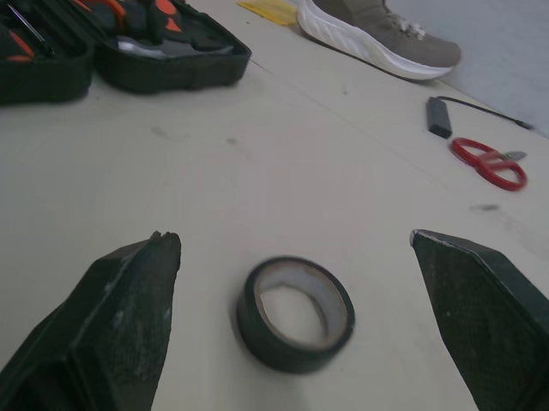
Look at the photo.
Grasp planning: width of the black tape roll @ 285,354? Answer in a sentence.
The black tape roll @ 285,354 is roughly 5.4cm across.
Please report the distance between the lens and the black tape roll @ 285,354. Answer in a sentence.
The range from the camera to the black tape roll @ 285,354 is 14.3cm.
